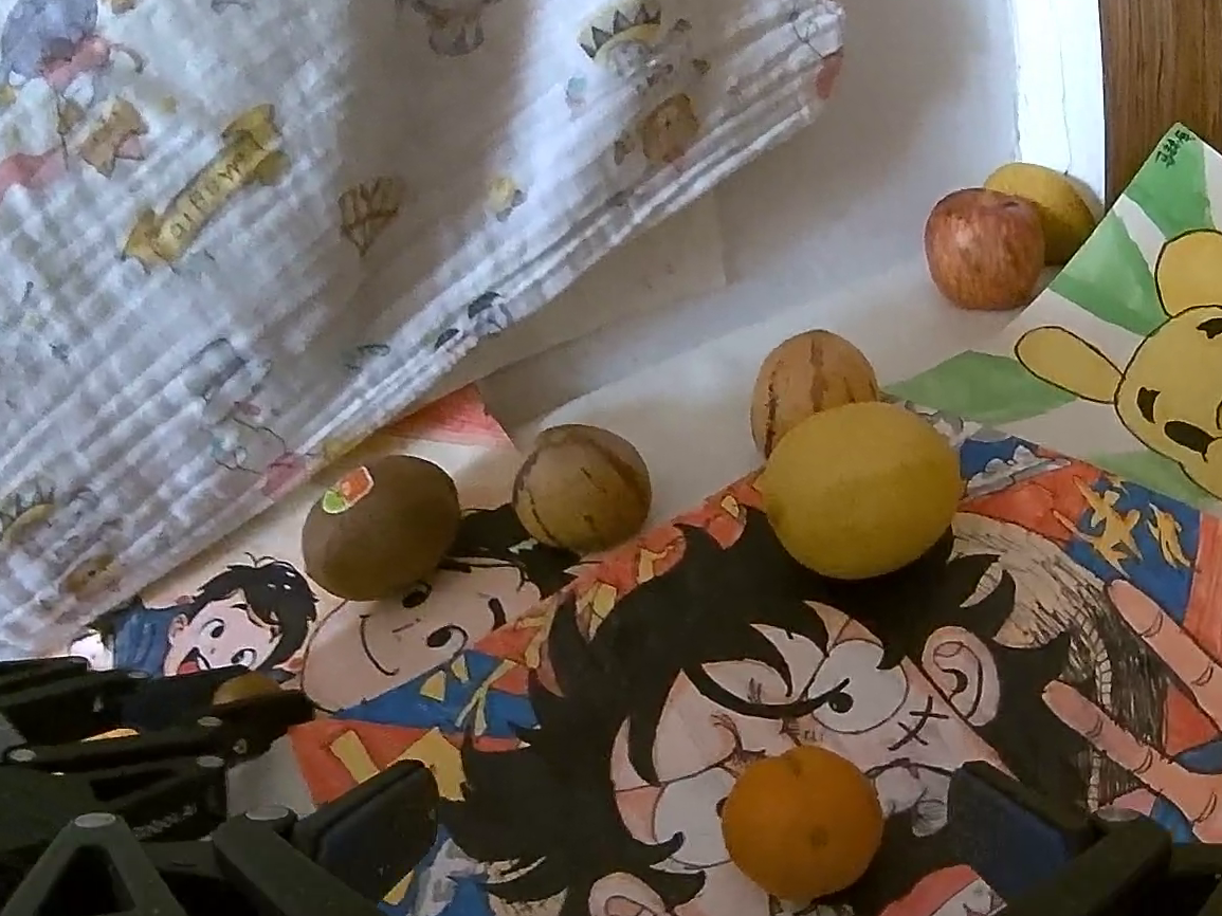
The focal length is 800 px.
(1) Where in the image can you see the orange?
Solution: (801, 823)
